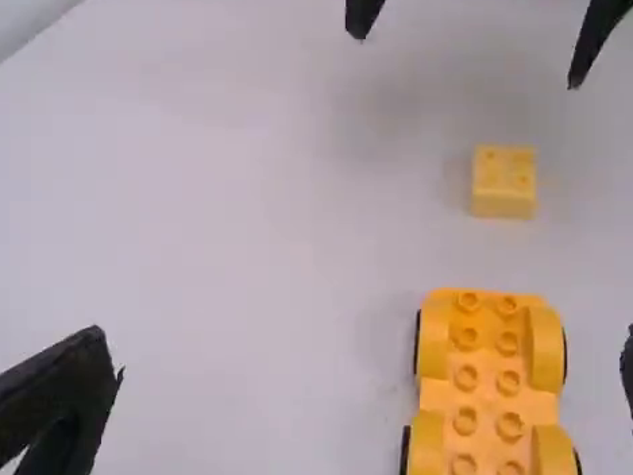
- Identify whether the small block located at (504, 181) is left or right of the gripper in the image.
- right
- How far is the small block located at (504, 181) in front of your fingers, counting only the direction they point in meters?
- 0.172 meters
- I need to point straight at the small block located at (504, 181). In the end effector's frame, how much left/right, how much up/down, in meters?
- right 0.071 meters, down 0.057 meters
